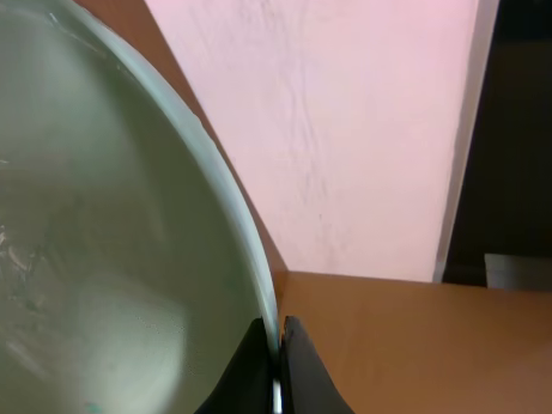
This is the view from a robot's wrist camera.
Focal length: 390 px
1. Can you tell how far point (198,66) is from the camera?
51.1 centimeters
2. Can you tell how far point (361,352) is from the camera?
85.2 centimeters
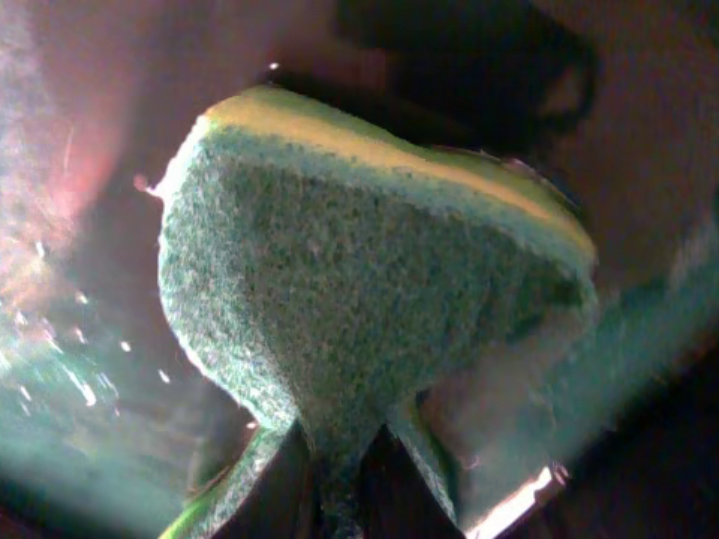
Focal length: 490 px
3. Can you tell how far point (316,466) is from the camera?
8.1 centimeters
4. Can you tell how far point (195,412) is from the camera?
11.5 centimeters
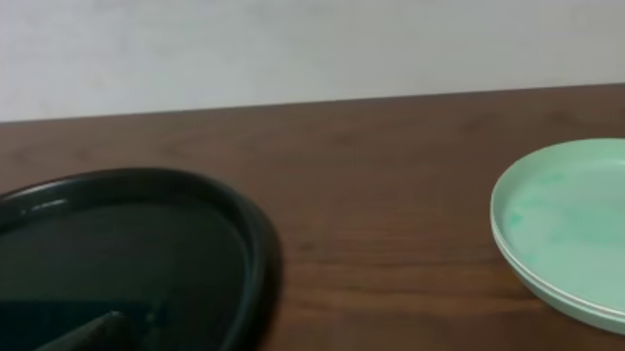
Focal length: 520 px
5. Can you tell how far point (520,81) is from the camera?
57.6 centimeters
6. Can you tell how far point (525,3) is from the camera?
53.0 centimeters
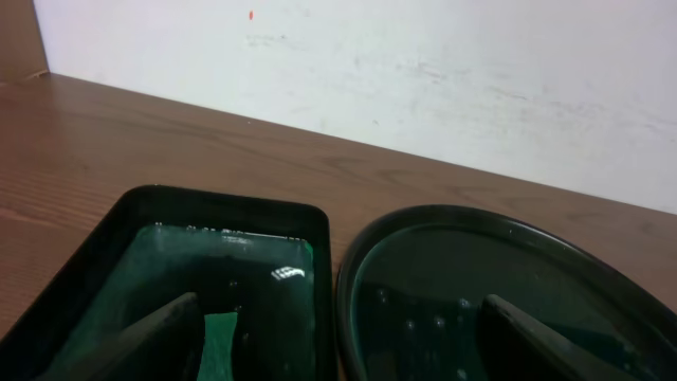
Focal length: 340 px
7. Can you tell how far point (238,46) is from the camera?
55.7 centimeters
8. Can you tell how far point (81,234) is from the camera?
31.3 centimeters
